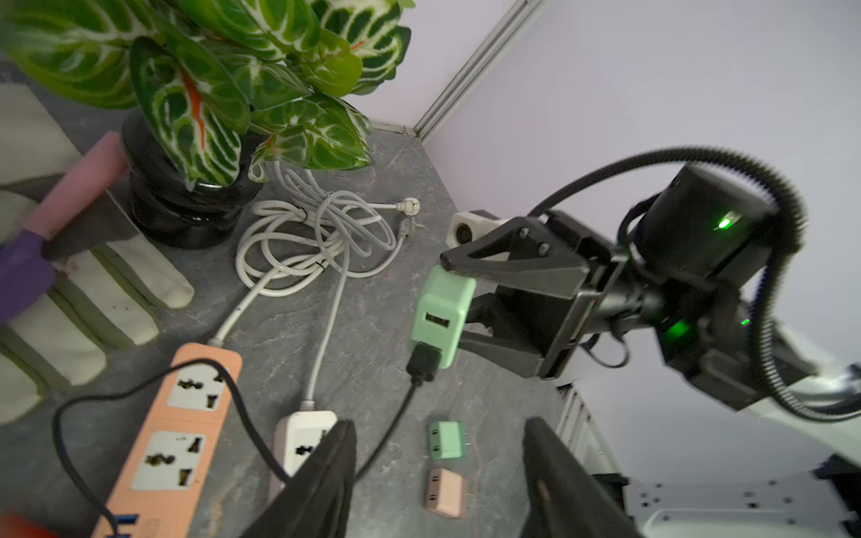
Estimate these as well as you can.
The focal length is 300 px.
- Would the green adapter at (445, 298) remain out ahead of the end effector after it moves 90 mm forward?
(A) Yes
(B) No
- (B) No
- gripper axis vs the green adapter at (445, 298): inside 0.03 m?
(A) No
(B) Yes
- (B) Yes
